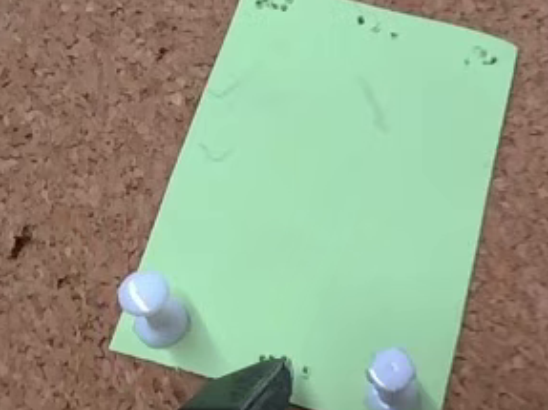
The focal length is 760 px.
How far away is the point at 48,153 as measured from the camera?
0.431 ft

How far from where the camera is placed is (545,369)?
11.0cm

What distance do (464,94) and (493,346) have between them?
0.152ft

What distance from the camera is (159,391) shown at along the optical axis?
0.111m

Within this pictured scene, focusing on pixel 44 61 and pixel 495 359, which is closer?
pixel 495 359

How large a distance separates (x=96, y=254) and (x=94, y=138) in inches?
0.84

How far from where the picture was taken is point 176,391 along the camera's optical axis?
11.1 centimetres

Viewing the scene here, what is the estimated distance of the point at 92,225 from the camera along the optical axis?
125 millimetres

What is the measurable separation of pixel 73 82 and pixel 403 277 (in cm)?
6.6

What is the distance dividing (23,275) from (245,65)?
0.052m

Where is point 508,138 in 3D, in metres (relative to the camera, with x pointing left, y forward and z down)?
(-0.041, 0.130, -0.012)

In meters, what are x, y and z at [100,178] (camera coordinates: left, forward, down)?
(0.028, 0.129, -0.004)

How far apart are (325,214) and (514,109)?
0.040m

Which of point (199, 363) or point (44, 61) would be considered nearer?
point (199, 363)

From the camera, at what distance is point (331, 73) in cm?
13.7

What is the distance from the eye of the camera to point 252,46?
140 millimetres

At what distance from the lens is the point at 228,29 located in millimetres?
143

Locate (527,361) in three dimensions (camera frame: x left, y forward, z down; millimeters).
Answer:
(-39, 111, 24)

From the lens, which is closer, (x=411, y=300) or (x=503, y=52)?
(x=411, y=300)

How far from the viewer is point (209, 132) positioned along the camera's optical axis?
0.433 feet

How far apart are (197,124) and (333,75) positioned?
2.5 cm
